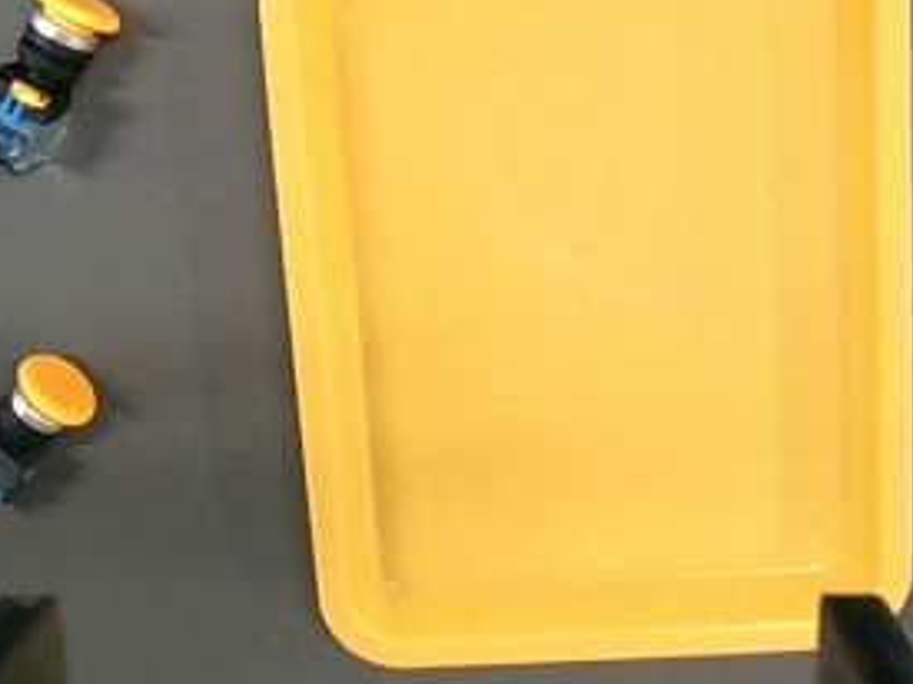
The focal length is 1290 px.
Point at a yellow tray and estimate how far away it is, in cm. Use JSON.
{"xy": [592, 147], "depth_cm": 55.8}
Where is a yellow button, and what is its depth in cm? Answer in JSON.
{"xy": [51, 383], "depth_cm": 57.3}
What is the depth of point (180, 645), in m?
0.61
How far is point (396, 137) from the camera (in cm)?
56.1
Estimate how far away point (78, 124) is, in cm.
57.0
